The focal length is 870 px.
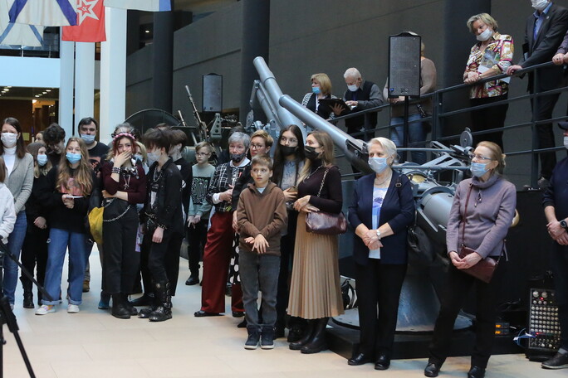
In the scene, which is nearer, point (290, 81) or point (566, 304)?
point (566, 304)

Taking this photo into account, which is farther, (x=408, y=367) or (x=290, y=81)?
(x=290, y=81)

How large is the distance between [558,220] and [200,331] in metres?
3.31

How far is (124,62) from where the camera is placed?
21835mm

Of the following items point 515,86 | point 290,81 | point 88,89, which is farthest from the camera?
point 88,89

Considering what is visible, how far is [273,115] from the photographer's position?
9937mm

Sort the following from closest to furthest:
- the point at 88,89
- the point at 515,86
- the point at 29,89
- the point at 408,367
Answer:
1. the point at 408,367
2. the point at 515,86
3. the point at 88,89
4. the point at 29,89

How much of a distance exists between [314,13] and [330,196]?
35.4ft

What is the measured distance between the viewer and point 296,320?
24.3 feet

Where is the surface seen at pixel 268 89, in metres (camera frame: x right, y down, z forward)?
(-0.18, -1.16, 10.13)

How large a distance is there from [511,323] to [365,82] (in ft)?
14.7

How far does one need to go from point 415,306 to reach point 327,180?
1402mm

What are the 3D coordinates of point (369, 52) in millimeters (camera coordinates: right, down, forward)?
(1470, -2369, 15269)

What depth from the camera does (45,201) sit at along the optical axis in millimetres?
8548

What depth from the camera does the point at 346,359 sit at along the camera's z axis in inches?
274

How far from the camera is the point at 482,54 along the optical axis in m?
8.56

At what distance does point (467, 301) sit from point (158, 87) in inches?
643

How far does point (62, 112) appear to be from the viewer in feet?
90.3

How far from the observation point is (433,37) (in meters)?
13.2

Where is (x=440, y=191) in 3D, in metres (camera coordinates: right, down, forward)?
(1.27, 0.02, 7.21)

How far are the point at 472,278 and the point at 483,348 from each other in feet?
1.68

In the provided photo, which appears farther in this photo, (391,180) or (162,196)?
(162,196)

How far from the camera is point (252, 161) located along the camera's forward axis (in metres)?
7.36
